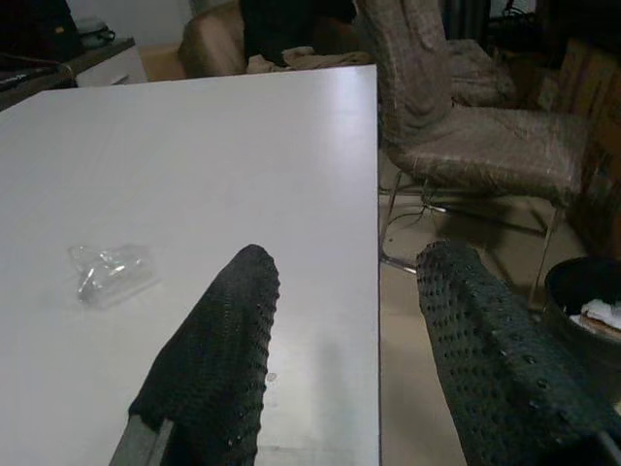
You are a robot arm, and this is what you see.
the spot at (369, 201) camera range:
36.3 centimeters
the spot at (499, 362) distance from the spot at (369, 201):
30.5 centimeters
distance camera to the spot at (554, 163):
88.7 centimeters
depth of the spot at (289, 212):
36.1 centimeters
farther object (the spot at (437, 326) | the spot at (139, 403)):
the spot at (437, 326)
the spot at (554, 163) to the spot at (437, 326) dist:
96.1 centimeters
estimated depth of the spot at (499, 362):
6.2 centimeters
depth of the spot at (259, 304):
7.9 centimeters
